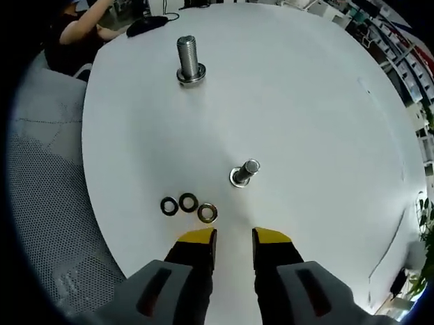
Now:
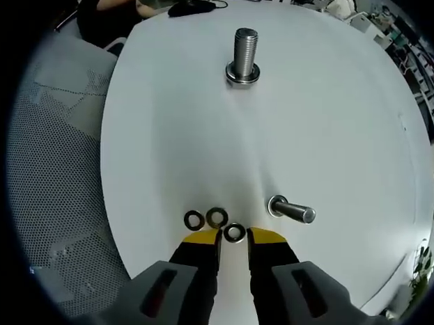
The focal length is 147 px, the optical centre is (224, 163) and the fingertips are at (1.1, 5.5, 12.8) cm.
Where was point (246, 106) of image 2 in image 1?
[200, 101]
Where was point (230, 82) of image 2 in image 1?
[182, 83]
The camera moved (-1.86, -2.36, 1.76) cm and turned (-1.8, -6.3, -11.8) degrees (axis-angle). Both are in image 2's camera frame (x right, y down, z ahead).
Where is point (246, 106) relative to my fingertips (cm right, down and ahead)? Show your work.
Same point in image 1: (200, 101)
Lens distortion: too large to triangulate
Estimated depth ~ 14.5 cm
Right of the camera ~ 2.3 cm
Down from the camera ~ -6.0 cm
Offset = (right, down, depth) - fingertips = (2.3, -6.0, 14.5) - (1.1, 5.5, 12.8) = (1.2, -11.5, 1.7) cm
Between the fingers? no
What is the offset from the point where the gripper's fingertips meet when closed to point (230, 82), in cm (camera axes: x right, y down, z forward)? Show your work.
Same point in image 1: (182, 83)
Lens distortion: too large to triangulate
Estimated depth ~ 13.9 cm
Right of the camera ~ 0.7 cm
Down from the camera ~ -8.6 cm
Offset = (right, down, depth) - fingertips = (0.7, -8.6, 13.9) - (1.1, 5.5, 12.8) = (-0.4, -14.1, 1.1) cm
Between the fingers? no
